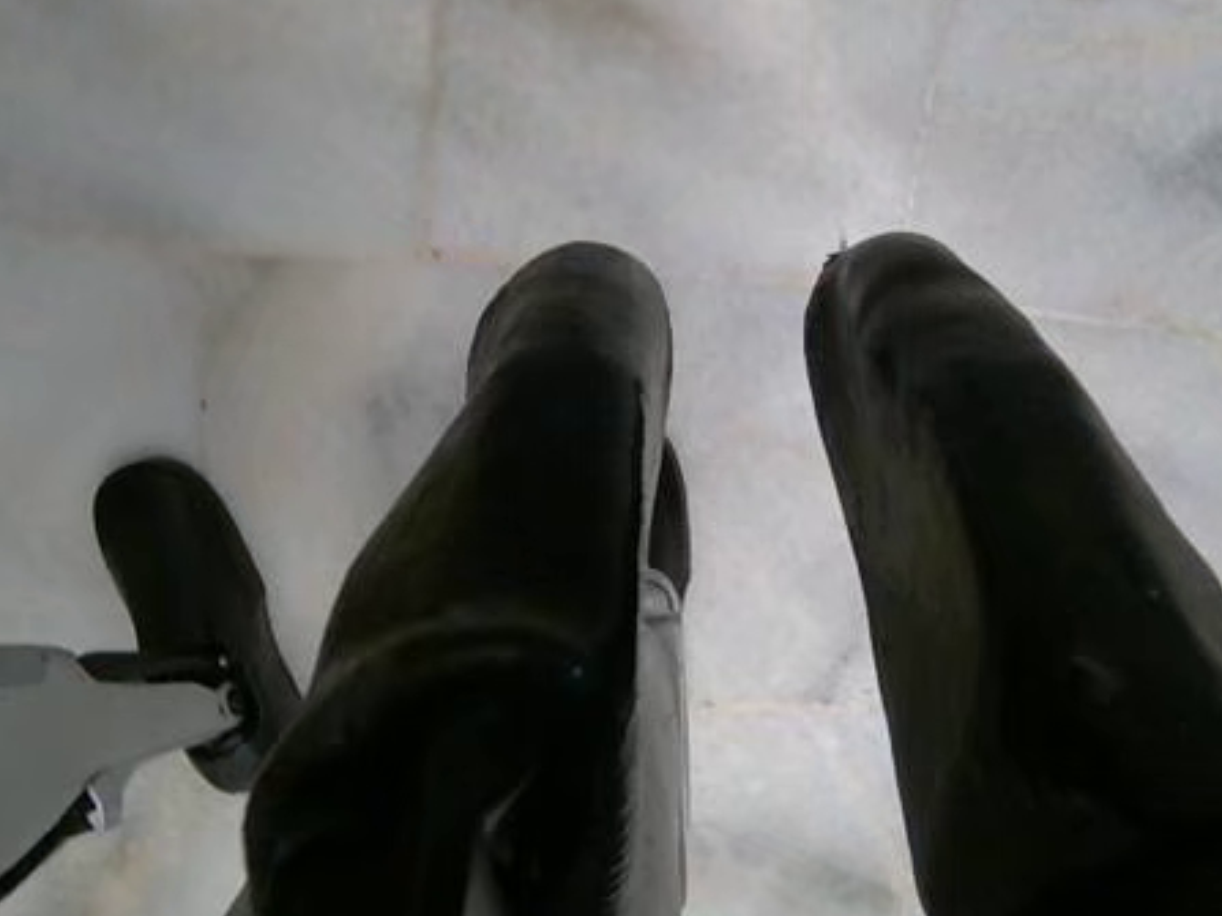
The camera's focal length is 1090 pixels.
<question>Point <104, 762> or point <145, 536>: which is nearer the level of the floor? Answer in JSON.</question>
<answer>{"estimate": "point <145, 536>"}</answer>
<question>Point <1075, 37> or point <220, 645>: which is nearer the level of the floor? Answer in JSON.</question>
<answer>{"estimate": "point <1075, 37>"}</answer>
